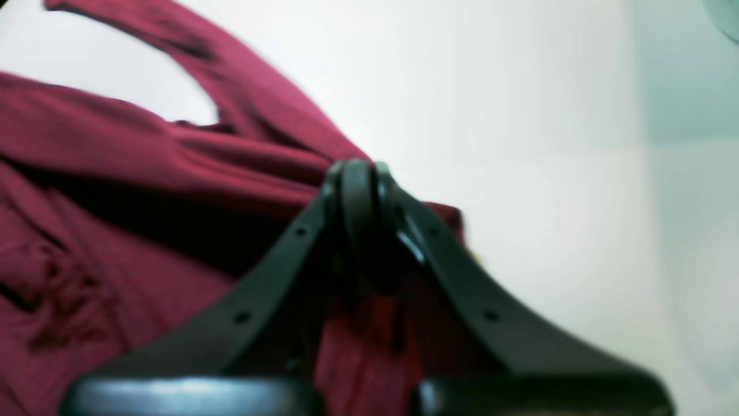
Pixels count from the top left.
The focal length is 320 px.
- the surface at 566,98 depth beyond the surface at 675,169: 34 millimetres
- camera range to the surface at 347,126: 246 millimetres
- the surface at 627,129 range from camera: 235 millimetres
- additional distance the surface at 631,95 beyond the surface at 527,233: 52 millimetres
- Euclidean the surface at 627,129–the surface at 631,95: 39 millimetres
